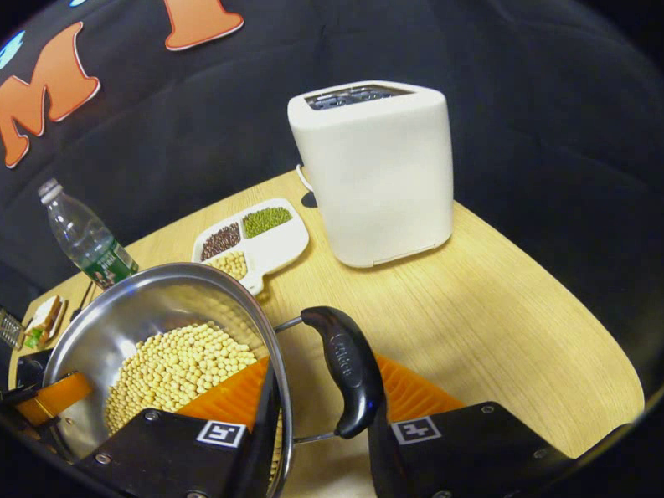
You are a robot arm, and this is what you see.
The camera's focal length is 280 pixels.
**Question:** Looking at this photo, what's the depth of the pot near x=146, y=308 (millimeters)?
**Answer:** approx. 198 mm

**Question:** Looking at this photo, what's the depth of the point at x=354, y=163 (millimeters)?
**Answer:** approx. 166 mm

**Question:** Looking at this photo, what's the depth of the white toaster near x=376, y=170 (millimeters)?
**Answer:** approx. 170 mm

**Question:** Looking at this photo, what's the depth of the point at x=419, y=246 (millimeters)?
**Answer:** approx. 217 mm

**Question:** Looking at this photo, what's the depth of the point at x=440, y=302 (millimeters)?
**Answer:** approx. 195 mm

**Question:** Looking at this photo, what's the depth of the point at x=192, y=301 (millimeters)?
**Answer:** approx. 197 mm

